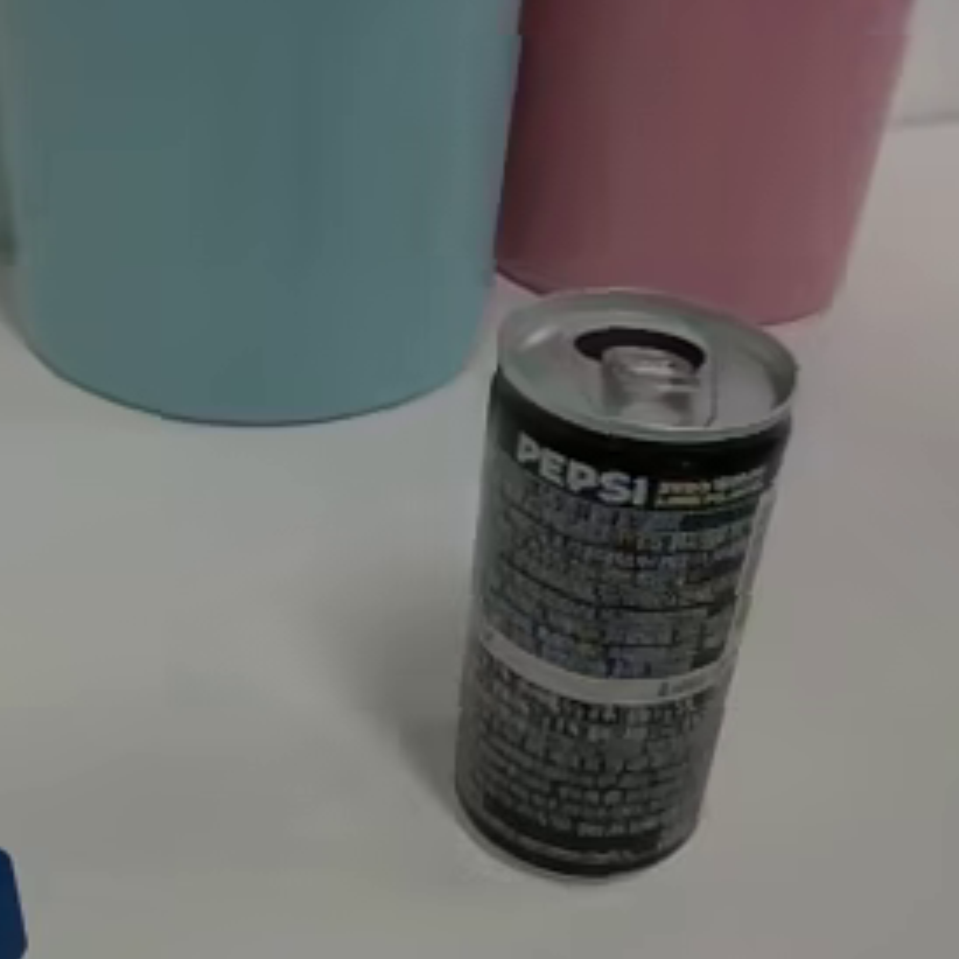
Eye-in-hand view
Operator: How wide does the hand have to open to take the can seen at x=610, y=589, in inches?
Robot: about 2.0 in
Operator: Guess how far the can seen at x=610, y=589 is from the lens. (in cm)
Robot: about 23.3 cm
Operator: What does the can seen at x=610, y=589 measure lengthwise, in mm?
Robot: about 112 mm
